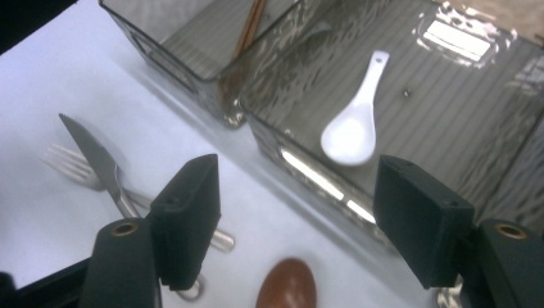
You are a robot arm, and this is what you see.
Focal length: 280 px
The surface at x=411, y=239 appears at a camera distance of 8 centimeters.
Along the camera's viewing axis, the surface at x=186, y=270 is 7 centimeters out.
The depth of the surface at x=84, y=184 is 26 centimeters.
